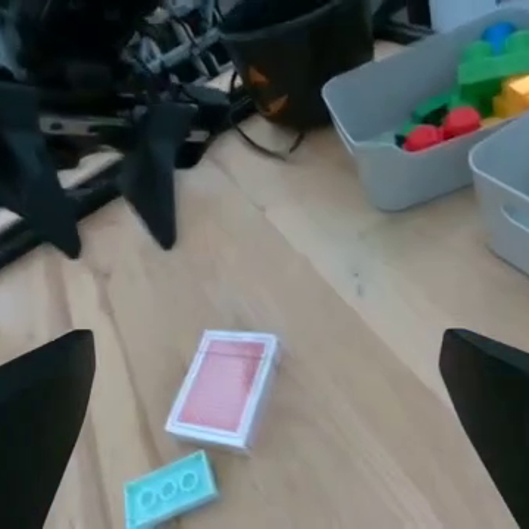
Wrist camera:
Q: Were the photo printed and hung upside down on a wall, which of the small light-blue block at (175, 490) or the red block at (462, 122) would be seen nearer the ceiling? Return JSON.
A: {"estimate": "the small light-blue block"}
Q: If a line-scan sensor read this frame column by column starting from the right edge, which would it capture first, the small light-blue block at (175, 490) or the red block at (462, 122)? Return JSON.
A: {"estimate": "the red block"}
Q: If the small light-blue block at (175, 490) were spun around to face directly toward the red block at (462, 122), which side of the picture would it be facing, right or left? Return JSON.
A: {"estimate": "right"}
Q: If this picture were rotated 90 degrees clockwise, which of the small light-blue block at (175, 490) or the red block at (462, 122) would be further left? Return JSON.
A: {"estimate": "the small light-blue block"}
